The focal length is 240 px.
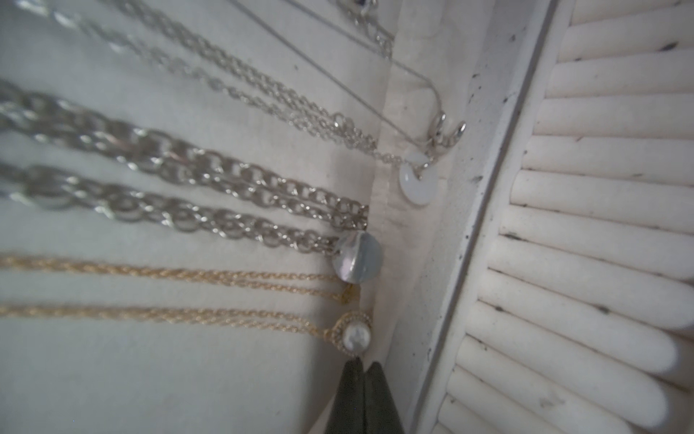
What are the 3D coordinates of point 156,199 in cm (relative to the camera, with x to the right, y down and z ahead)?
(-5.0, -0.7, 6.1)

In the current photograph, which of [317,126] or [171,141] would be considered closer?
[171,141]

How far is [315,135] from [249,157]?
2.3 centimetres

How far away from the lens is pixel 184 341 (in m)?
0.074

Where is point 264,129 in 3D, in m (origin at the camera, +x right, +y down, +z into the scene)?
(-0.027, -0.028, 0.073)

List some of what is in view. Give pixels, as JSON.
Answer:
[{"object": "ring rolls", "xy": [601, 225]}, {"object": "gold pearl pendant", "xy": [354, 336]}]

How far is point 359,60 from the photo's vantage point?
8.5 centimetres

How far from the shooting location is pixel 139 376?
0.221ft

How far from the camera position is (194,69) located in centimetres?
6.1

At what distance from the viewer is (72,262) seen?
0.175ft

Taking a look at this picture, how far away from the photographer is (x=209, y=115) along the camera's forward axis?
2.51 inches

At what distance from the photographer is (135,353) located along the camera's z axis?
6.6cm

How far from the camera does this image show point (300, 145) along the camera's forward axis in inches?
3.17

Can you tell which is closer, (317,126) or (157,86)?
(157,86)

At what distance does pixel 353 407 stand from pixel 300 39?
0.334ft

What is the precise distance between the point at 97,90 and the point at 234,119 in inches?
1.05
